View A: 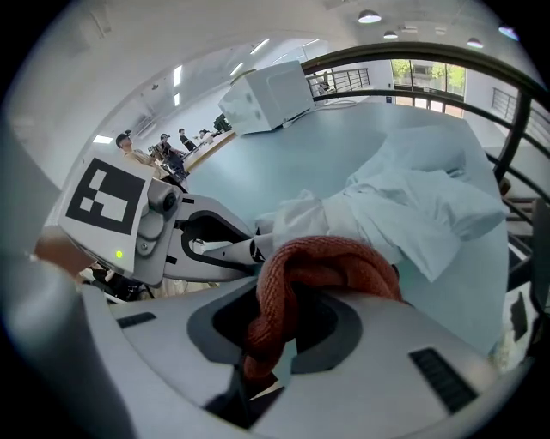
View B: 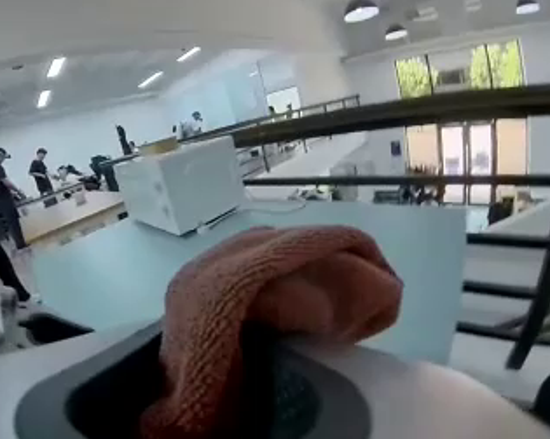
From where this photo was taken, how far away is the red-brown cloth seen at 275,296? 9.3 centimetres
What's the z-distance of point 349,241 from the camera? 10.7 centimetres
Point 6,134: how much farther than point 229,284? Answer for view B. 337.6 centimetres
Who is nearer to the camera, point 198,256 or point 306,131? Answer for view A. Point 198,256
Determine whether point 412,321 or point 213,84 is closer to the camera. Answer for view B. Point 412,321
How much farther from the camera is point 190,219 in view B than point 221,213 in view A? 61.2 centimetres
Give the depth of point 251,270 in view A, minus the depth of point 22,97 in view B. -334.0 centimetres
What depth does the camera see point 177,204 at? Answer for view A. 12.1 centimetres
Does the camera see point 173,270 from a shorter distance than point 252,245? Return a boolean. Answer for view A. True
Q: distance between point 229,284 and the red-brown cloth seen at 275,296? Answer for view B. 1.9 centimetres
